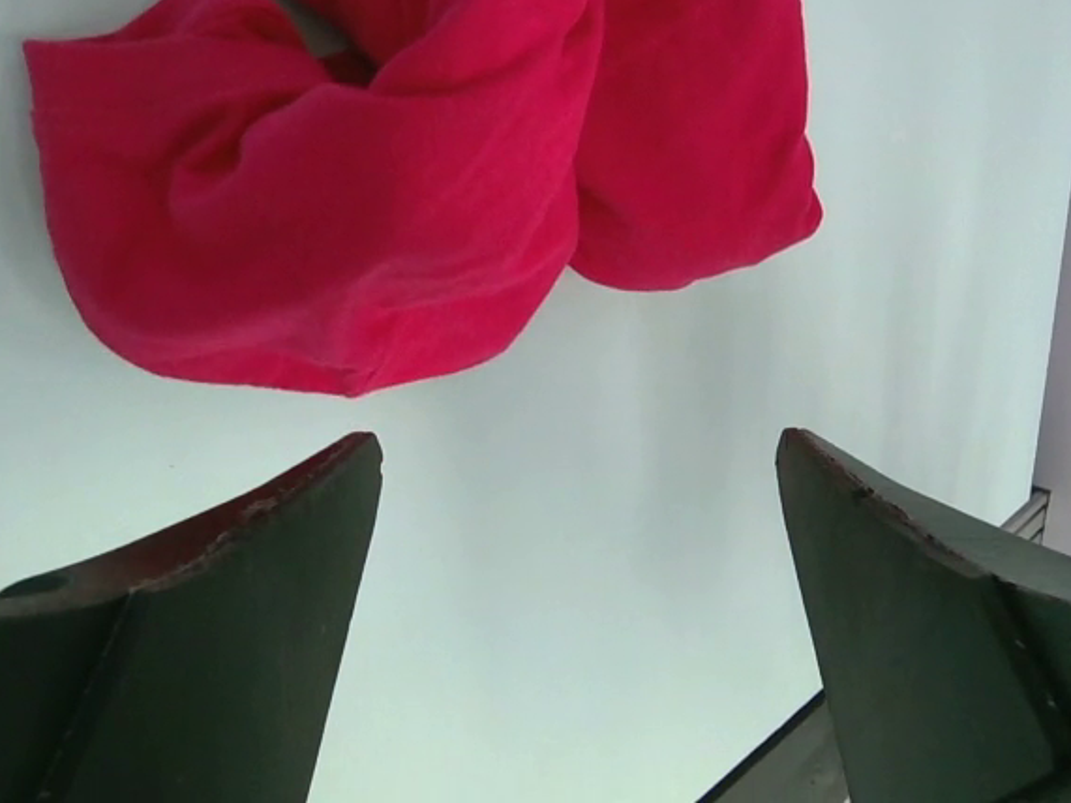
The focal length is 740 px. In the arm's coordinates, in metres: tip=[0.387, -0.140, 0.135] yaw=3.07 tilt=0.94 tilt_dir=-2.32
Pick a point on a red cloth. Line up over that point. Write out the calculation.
Red cloth: at (272, 216)
Where the gripper would land: (387, 375)
Offset right in the picture ≈ -0.036 m
Offset up in the picture ≈ 0.047 m
Picture right, in the arm's axes = (cos(yaw), sin(yaw)) = (cos(3.07), sin(3.07)) = (-0.997, 0.072)
Picture up, in the arm's axes = (-sin(yaw), cos(yaw)) = (-0.072, -0.997)
Move = offset right * picture right + offset up * picture up = -0.036 * (-0.997, 0.072) + 0.047 * (-0.072, -0.997) = (0.033, -0.049) m
New position = tip + move = (0.387, -0.140) + (0.033, -0.049) = (0.420, -0.189) m
Distance to move = sqrt(0.033^2 + (-0.049)^2) = 0.059 m
Lined up before the move (within 0.02 m)? 0.059 >= 0.02, so no
